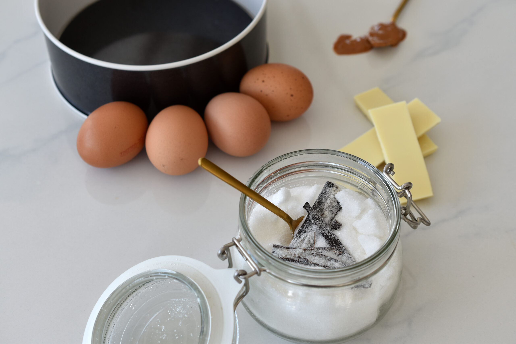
What's the distance between the point at (436, 179) and the brown egg located at (278, 90)?
A: 5.0 centimetres B: 15.2 centimetres C: 8.7 centimetres
Answer: B
What's the distance between the point at (501, 263) and the jar metal clasp located at (240, 273)?
A: 9.9 centimetres B: 20.8 centimetres
Answer: B
What's the distance between the point at (279, 238) and the point at (55, 127)?
A: 44.0 centimetres B: 15.5 centimetres C: 26.1 centimetres
Answer: C
Can you tell how far the point at (55, 127) is from the camera?
A: 98.8 centimetres B: 183.2 centimetres C: 53.2 centimetres
Answer: C
What's the z-distance of the point at (436, 179) from the camera?
A: 28.8 centimetres B: 17.0 centimetres C: 48.7 centimetres
Answer: C
Depth reading at the brown egg located at (278, 90)?
A: 49.7 centimetres B: 25.7 centimetres
Answer: A
the depth at the jar metal clasp located at (240, 273)?
A: 96.8 centimetres B: 58.5 centimetres C: 35.3 centimetres D: 21.4 centimetres
Answer: C
